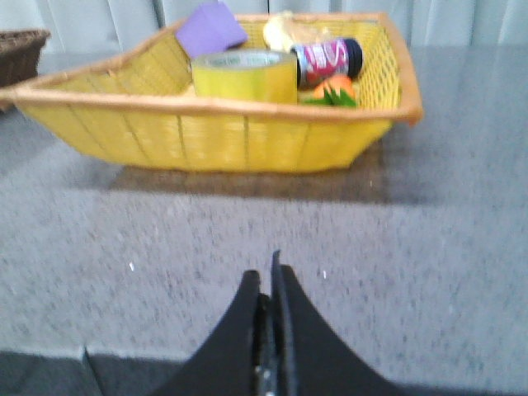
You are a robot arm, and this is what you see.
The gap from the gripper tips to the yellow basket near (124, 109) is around 206 millimeters.
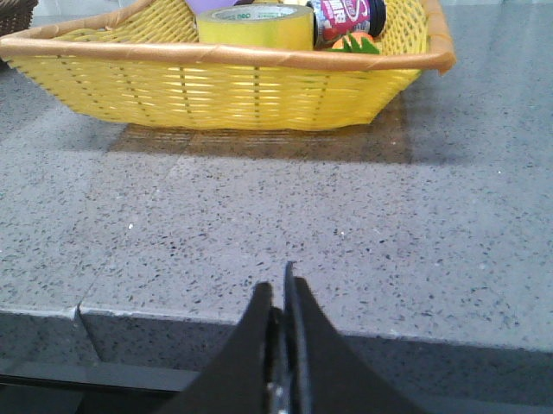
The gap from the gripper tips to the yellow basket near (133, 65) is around 206 millimeters.
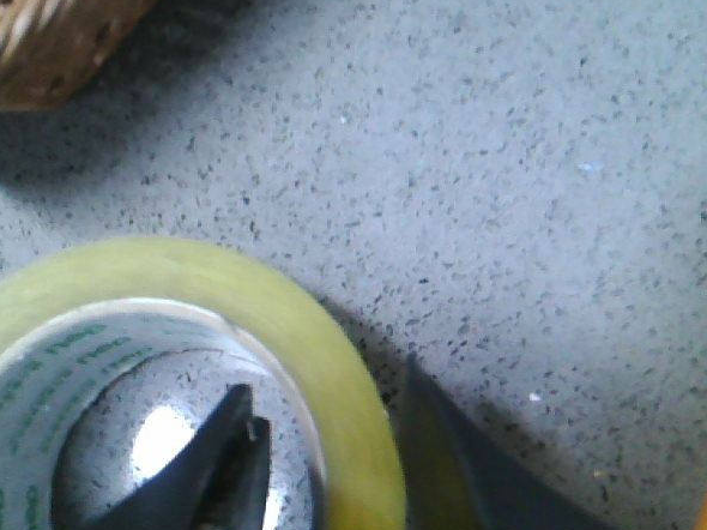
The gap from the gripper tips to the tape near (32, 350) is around 67 millimeters.
